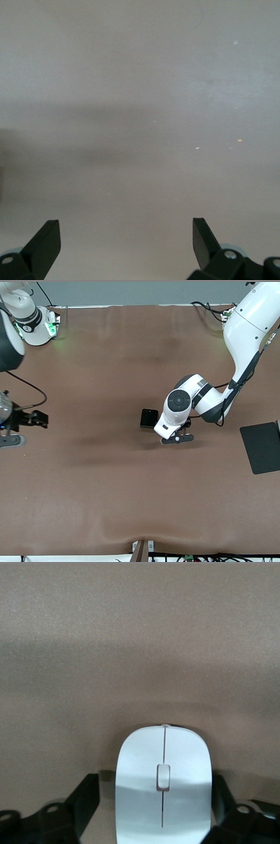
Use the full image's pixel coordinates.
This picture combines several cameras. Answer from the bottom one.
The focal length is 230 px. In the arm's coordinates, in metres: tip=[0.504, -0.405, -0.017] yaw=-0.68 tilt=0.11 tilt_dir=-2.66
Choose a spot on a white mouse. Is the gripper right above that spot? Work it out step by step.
White mouse: pixel (163, 784)
Spot straight below the gripper: (155, 793)
Offset right in the picture: about 0.009 m
Offset up in the picture: about 0.024 m
Picture right, in the arm's axes = (cos(yaw), sin(yaw)) = (cos(-0.68), sin(-0.68)) = (0.778, -0.629)
Picture up, in the arm's axes = (-sin(yaw), cos(yaw)) = (0.629, 0.778)
Move = offset right * picture right + offset up * picture up = 0.009 * (0.778, -0.629) + 0.024 * (0.629, 0.778) = (0.022, 0.013) m
Target = tip + move = (0.504, -0.405) + (0.022, 0.013) = (0.526, -0.392) m
Distance to move = sqrt(0.022^2 + 0.013^2) = 0.026 m
Lined up (within 0.02 m)? 0.026 >= 0.02, so no
